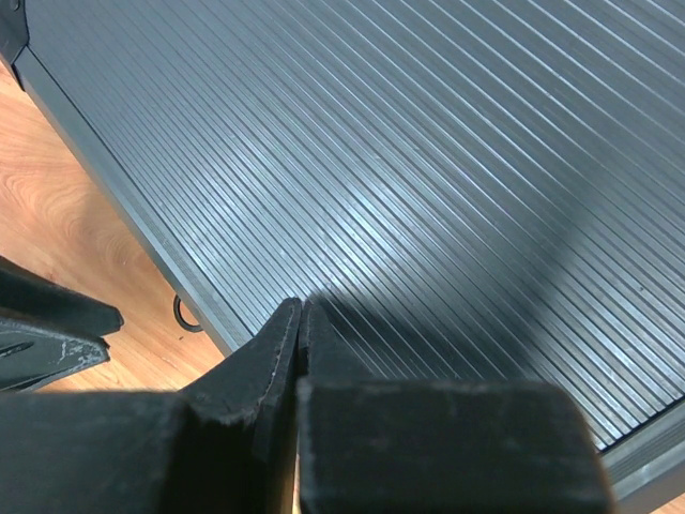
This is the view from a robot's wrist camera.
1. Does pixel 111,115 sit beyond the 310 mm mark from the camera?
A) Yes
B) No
B
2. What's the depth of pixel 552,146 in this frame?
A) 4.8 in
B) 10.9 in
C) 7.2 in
A
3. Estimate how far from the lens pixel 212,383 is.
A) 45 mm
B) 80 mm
B
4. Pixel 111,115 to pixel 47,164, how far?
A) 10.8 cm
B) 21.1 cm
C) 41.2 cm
B
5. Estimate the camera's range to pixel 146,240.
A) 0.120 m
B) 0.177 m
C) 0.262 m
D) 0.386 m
B
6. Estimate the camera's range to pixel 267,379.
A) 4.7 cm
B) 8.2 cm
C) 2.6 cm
B
